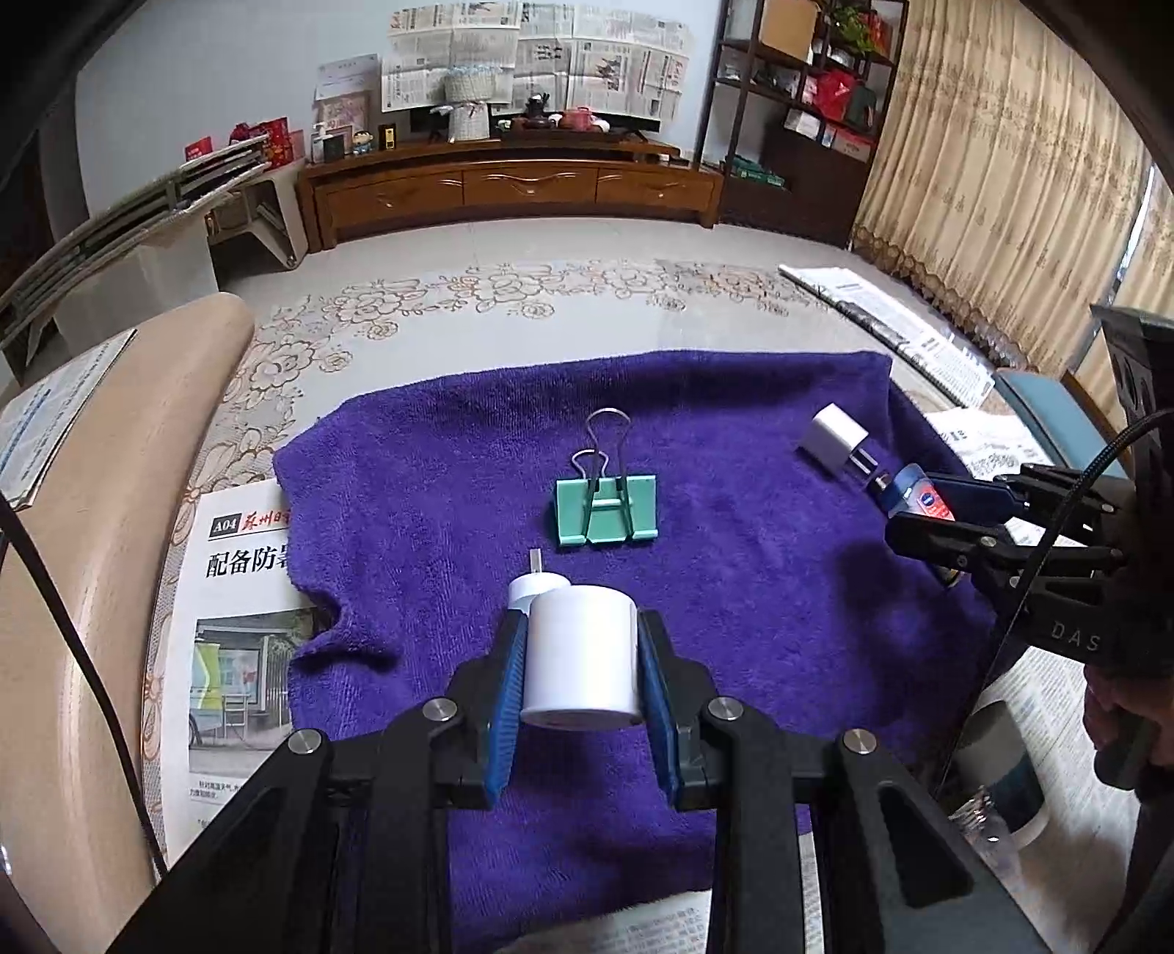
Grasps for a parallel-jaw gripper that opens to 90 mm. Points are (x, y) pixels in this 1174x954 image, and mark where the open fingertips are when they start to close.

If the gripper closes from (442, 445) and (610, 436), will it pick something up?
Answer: No

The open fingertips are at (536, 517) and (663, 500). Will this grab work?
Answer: Yes

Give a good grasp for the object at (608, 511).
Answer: [[506, 517], [696, 509]]

